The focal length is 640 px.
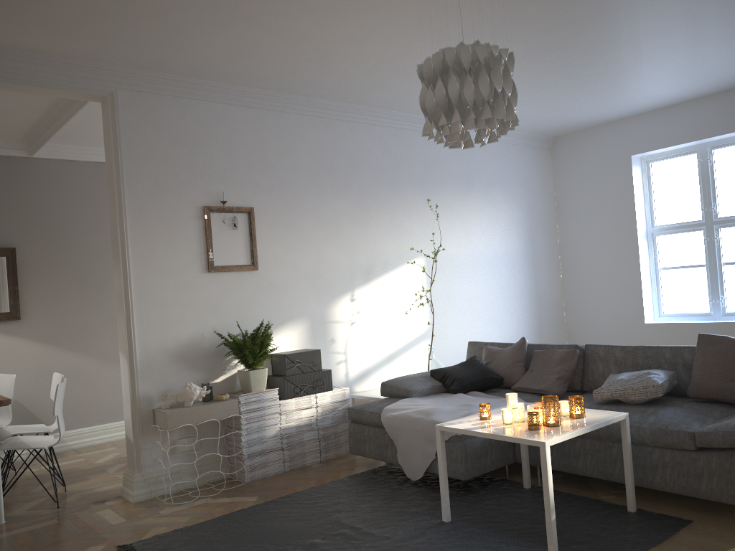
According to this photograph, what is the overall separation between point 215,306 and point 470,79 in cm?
288

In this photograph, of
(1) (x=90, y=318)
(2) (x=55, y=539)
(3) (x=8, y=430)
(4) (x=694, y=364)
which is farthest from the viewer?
(1) (x=90, y=318)

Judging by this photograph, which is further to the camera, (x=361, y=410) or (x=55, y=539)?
(x=361, y=410)

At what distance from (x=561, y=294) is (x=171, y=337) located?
4.55 meters

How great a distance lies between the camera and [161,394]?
4.22 meters

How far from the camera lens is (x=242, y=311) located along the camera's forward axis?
463 cm

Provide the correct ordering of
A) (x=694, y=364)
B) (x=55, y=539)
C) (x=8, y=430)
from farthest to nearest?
(x=8, y=430) → (x=694, y=364) → (x=55, y=539)

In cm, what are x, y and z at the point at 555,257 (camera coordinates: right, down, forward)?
(211, -32, 714)

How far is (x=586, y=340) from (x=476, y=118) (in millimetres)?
5307

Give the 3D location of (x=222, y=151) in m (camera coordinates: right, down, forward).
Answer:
(-1.05, -0.97, 4.61)

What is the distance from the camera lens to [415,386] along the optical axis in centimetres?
453

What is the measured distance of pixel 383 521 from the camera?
3.36m

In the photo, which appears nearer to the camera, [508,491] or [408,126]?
[508,491]

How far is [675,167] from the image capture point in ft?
21.0

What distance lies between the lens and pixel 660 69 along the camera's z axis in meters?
4.99

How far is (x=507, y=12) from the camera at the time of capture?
372 centimetres

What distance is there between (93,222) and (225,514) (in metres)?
3.54

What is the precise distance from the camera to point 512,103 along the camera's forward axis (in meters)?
2.25

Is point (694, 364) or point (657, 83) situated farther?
point (657, 83)

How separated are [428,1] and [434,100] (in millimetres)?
1556

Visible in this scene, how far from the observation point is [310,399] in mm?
4650

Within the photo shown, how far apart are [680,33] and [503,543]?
349 centimetres

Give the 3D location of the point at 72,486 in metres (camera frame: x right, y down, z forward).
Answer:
(-2.09, 1.43, 4.53)
